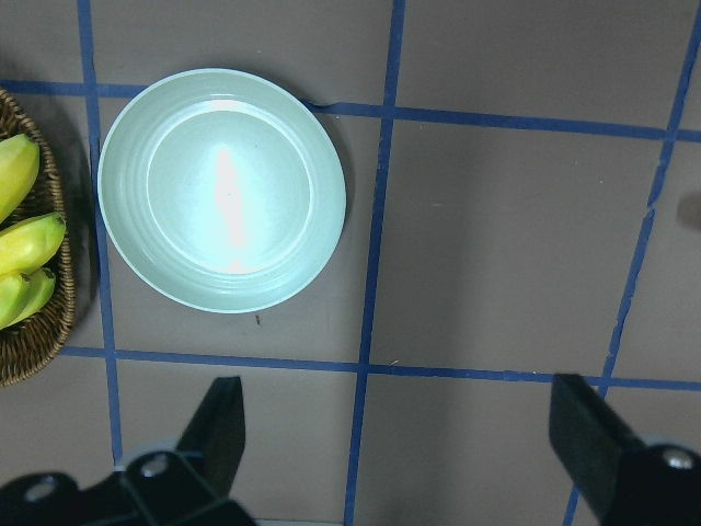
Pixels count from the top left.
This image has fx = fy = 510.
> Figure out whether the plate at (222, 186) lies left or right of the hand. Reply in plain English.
The plate at (222, 186) lies to the gripper's left.
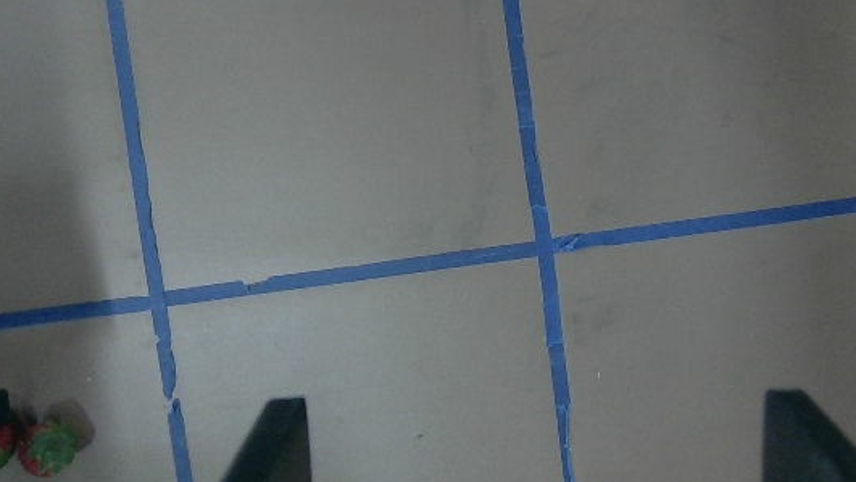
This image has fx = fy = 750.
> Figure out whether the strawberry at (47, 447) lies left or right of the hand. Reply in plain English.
The strawberry at (47, 447) lies to the gripper's left.
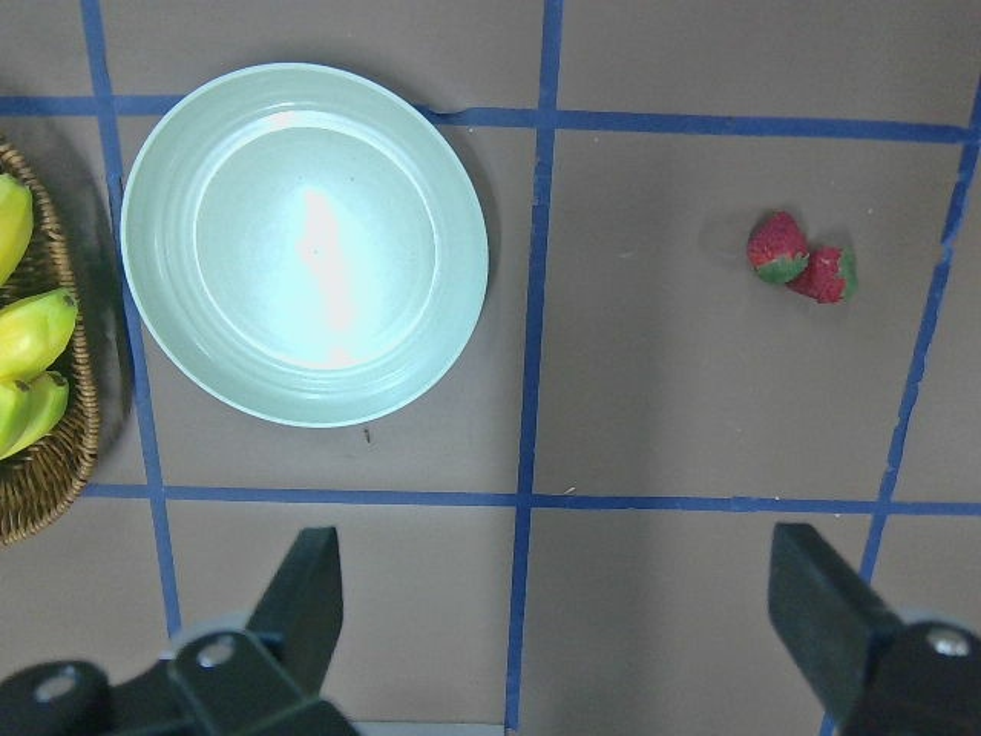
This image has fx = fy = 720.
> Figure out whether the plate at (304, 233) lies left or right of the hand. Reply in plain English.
The plate at (304, 233) lies to the gripper's left.
